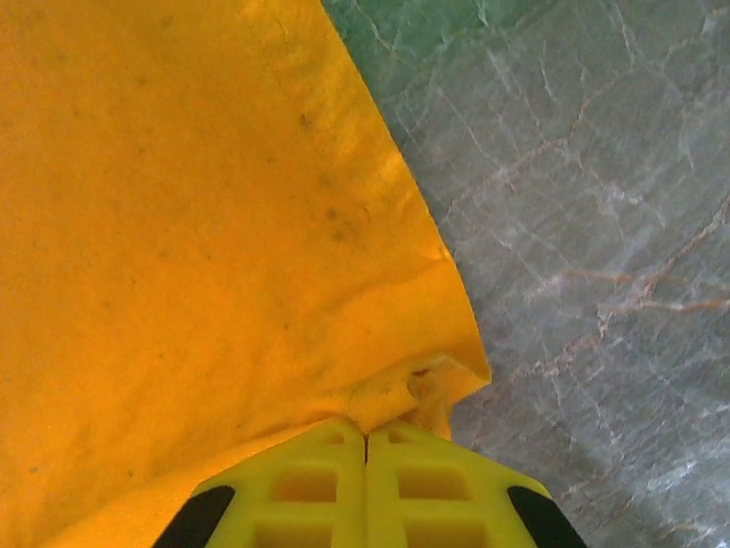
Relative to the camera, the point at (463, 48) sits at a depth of 5.0 inches.
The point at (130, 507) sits 6.7 inches from the camera.
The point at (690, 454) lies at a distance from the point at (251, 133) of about 7.6 inches.
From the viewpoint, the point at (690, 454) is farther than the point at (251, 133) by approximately 1.3 inches.
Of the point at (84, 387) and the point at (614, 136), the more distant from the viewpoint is the point at (84, 387).
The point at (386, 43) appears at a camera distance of 5.0 inches.
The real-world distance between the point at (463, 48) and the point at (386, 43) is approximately 0.9 inches.
